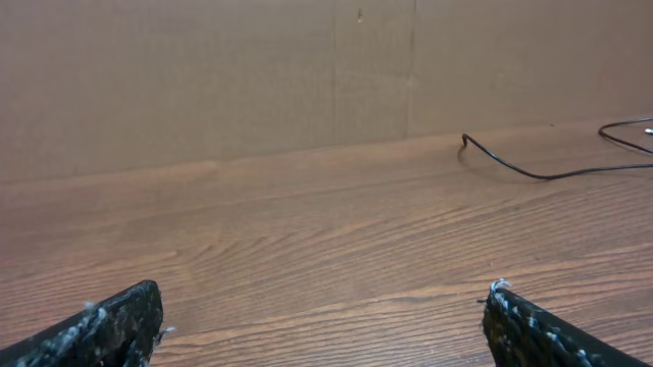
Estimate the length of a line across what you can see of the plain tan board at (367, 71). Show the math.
Real size: about 14.1 cm
Edge pixels: (335, 71), (409, 71)
Size in the image = 409 - 335 = 74 px
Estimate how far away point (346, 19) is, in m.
0.551
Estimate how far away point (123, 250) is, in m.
0.387
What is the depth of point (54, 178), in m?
0.561
